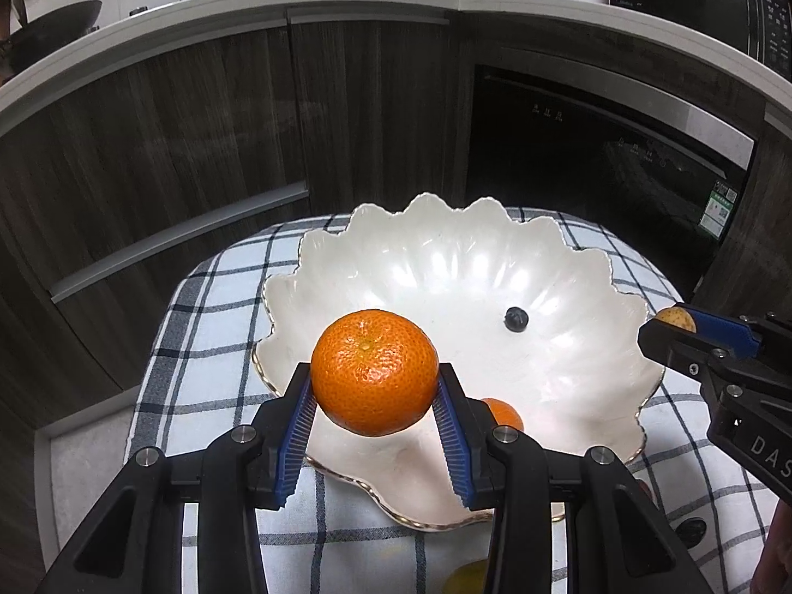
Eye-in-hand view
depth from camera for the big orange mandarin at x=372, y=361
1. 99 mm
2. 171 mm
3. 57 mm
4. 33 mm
1. 99 mm
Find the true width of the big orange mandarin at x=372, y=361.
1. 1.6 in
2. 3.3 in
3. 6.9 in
1. 1.6 in
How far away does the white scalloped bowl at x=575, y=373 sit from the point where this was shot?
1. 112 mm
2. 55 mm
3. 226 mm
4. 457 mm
3. 226 mm
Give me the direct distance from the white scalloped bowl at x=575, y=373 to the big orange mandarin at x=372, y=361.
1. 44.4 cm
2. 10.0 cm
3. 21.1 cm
3. 21.1 cm
